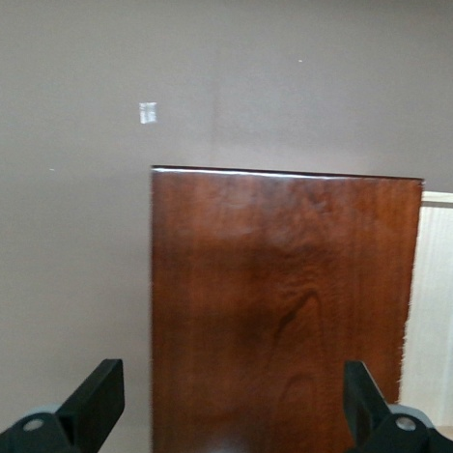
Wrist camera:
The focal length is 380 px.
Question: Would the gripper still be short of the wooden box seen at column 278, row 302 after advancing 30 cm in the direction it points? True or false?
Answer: false

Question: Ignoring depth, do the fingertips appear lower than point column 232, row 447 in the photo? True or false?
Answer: False.

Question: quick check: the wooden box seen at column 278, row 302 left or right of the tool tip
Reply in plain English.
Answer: The wooden box seen at column 278, row 302 lies to the gripper's right.

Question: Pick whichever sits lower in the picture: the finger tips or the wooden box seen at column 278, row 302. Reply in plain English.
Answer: The finger tips are lower in the picture.

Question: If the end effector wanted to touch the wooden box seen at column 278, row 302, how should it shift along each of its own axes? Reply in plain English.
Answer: Measured from the fingertips in the gripper frame, the wooden box seen at column 278, row 302 lies 3.0 cm to the right, 2.8 cm down and 19.9 cm forward.

